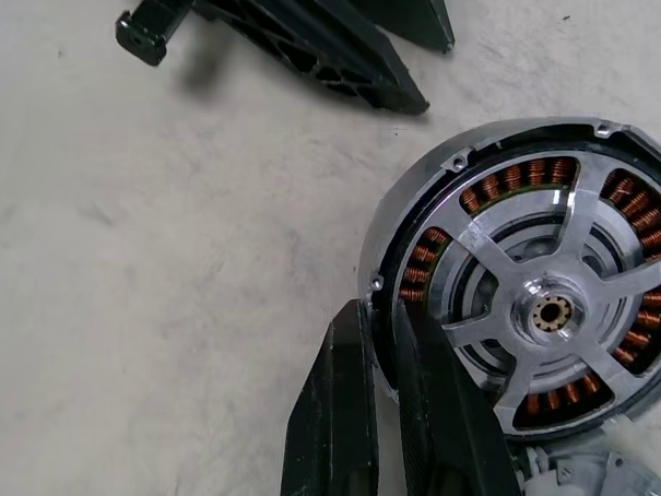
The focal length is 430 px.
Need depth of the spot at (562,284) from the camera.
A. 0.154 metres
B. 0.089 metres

B. 0.089 metres

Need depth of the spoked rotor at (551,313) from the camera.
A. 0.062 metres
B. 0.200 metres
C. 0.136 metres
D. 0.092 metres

D. 0.092 metres

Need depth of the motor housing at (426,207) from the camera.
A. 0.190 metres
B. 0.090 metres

B. 0.090 metres

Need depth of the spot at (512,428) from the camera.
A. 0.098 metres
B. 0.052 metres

A. 0.098 metres

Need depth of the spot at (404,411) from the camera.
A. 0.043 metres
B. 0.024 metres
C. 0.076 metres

C. 0.076 metres

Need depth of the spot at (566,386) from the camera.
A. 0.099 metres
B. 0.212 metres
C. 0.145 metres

A. 0.099 metres

